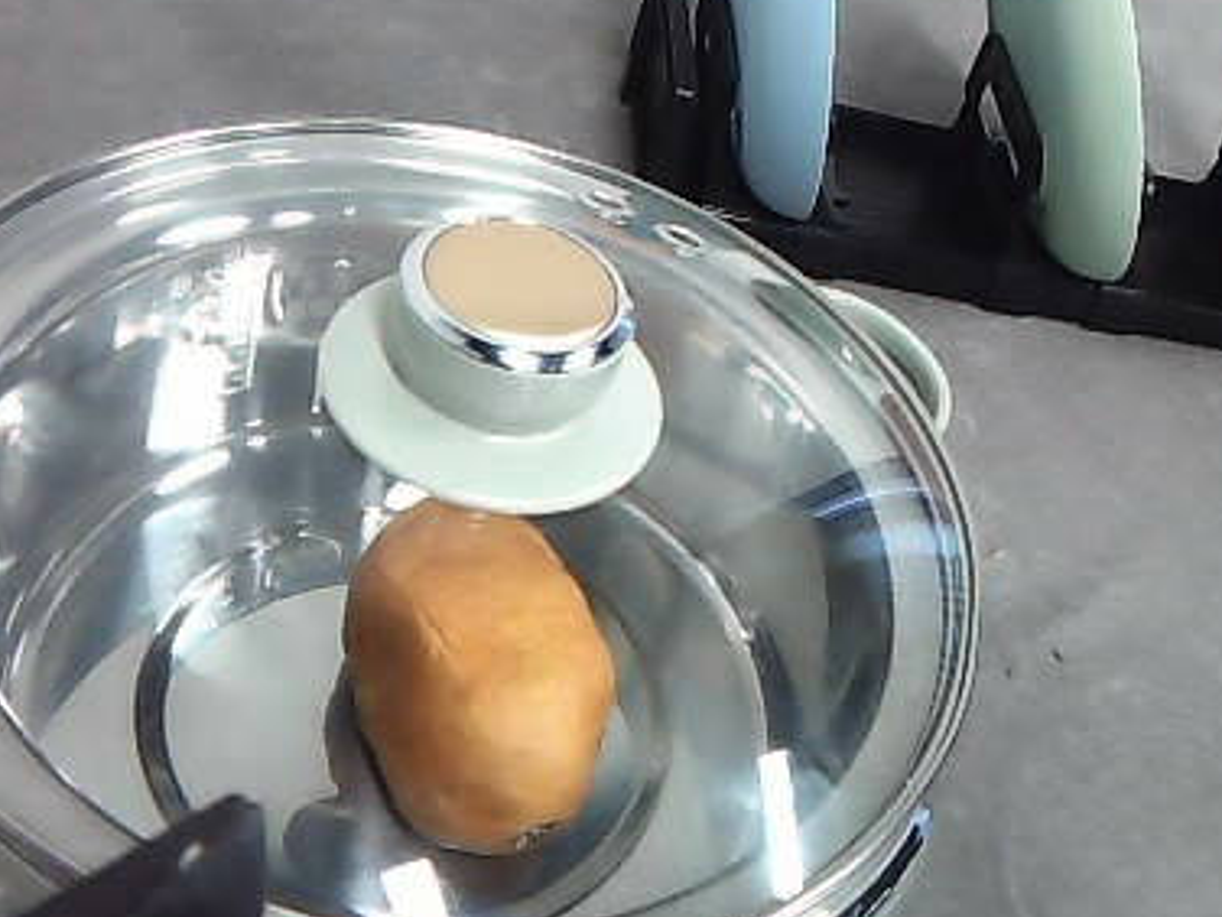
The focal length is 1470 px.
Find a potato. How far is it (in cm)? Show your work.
Pixel: (479, 664)
Opposite edges: (405, 514), (547, 828)
Size in pixels = sqrt((547 - 405)^2 + (828 - 514)^2) = 345 px
Physical size: about 8.4 cm
Depth = focal length * physical size / size in pixels = 1470 * 8.4 / 345 = 35.8 cm
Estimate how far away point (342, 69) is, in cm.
65.3
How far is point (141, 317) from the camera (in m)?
0.361
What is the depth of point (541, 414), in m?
0.290
